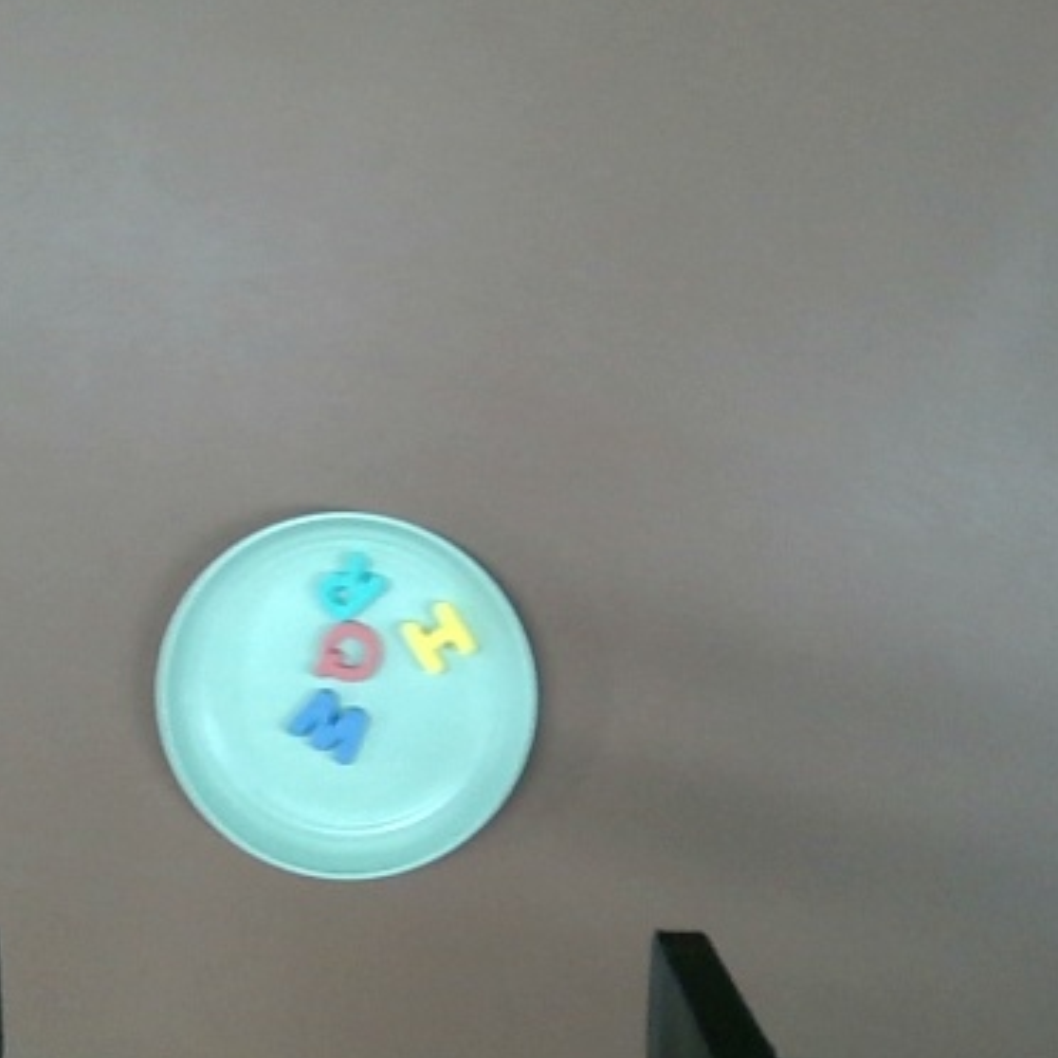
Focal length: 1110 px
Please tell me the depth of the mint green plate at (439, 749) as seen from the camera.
~0.607 m

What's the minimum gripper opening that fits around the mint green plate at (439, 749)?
~0.201 m

